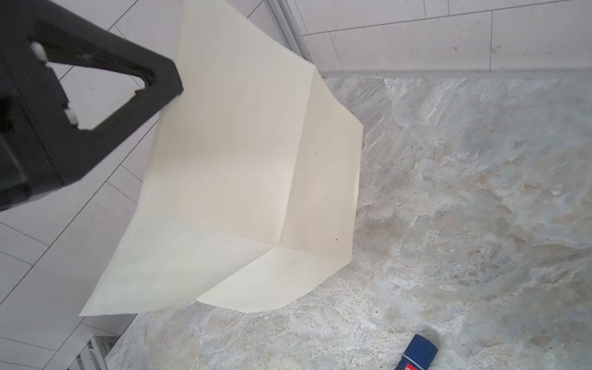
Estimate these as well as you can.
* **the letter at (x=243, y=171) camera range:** 7.5 in
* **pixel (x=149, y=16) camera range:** 22.0 in
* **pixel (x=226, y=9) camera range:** 7.6 in
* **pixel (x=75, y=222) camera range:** 20.6 in
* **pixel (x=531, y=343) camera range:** 9.8 in
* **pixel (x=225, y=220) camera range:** 7.1 in
